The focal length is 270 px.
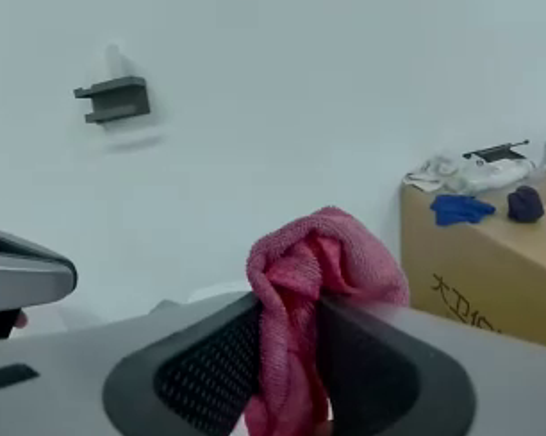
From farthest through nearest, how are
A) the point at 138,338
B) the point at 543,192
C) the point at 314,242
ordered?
the point at 543,192
the point at 314,242
the point at 138,338

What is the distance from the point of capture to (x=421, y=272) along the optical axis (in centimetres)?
78.1

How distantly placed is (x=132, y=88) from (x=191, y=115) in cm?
16.8

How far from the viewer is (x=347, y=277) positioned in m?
0.10

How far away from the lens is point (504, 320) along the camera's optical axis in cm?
46.0

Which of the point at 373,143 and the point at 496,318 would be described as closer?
the point at 496,318

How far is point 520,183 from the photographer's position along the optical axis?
63.9cm

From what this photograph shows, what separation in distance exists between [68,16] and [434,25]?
1104 mm

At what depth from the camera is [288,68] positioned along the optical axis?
2.131ft

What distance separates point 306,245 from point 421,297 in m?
0.89

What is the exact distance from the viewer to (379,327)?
8.0cm

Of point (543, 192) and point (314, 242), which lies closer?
point (314, 242)

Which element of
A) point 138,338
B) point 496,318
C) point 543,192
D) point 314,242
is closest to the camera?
point 138,338

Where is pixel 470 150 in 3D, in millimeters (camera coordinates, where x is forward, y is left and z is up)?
(797, -706, 217)

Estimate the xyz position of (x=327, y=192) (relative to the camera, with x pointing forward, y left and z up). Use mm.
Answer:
(802, -165, 76)

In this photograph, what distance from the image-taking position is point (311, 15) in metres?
0.59

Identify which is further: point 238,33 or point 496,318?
point 238,33

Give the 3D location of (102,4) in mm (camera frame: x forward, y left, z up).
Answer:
(527, 483, 550)

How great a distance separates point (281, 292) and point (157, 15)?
30.72 inches

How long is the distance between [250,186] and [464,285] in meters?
0.63

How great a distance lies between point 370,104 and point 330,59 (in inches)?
6.94

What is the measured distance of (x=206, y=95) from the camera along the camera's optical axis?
65.9 centimetres

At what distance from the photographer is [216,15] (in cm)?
57.5
